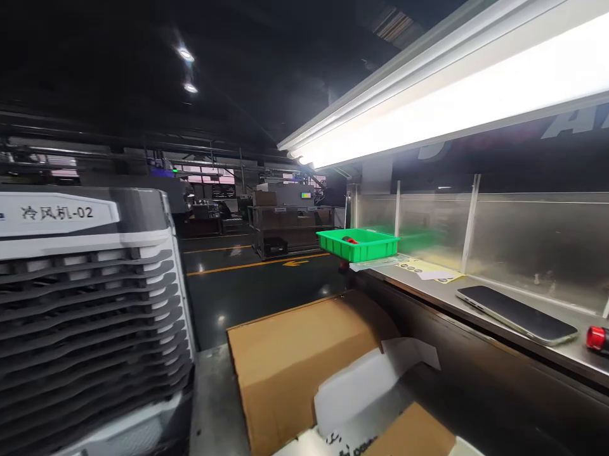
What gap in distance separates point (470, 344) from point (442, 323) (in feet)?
0.28

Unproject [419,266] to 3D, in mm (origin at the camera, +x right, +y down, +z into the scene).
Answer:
(288, 130, 473)

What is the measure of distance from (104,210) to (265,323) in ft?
1.64

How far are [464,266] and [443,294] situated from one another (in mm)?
139

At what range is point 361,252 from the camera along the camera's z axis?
21.28 inches

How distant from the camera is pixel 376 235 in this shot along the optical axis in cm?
67.2

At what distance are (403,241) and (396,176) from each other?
26.6cm

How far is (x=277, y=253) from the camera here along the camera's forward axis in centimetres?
402.5

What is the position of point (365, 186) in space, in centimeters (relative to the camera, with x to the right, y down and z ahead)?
(22.3, -20.0, 72.7)

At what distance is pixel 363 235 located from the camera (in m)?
0.75

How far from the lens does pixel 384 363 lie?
54.6 centimetres

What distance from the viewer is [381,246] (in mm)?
562

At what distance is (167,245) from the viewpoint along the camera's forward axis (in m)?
0.66

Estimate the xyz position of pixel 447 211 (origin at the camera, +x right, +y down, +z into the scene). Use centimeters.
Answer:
(79.8, -12.4, 101.5)

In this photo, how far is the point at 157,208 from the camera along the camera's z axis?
0.58m

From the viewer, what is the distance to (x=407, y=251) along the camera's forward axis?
0.58 m
